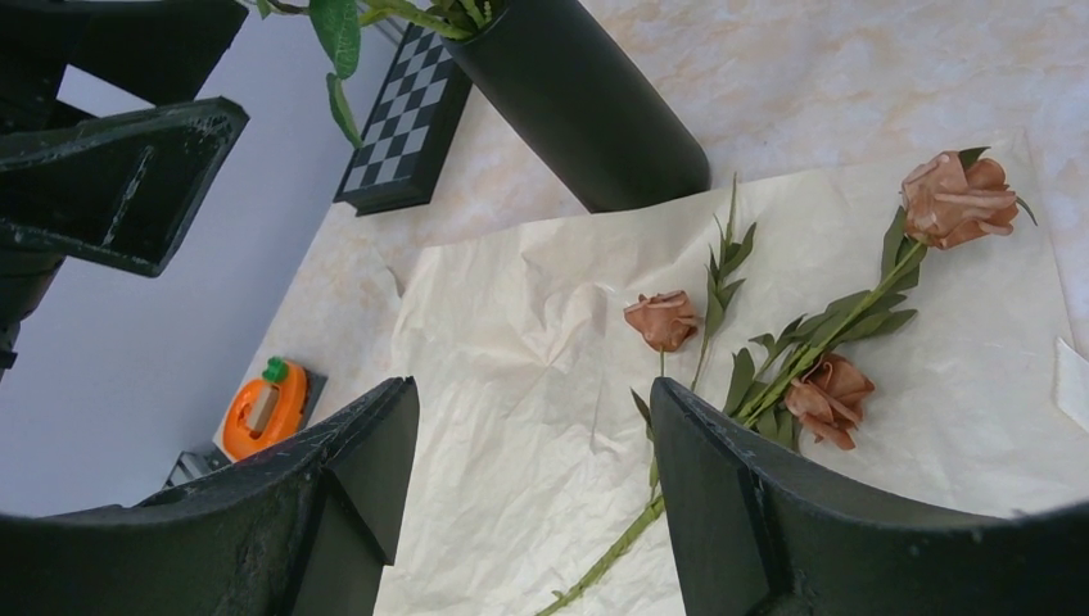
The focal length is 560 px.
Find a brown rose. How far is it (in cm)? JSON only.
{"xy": [958, 204], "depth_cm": 24.8}
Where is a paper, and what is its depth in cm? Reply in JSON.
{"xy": [519, 349], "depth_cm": 47.8}
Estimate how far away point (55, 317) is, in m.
0.672
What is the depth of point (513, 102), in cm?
33.3
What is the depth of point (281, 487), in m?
0.076
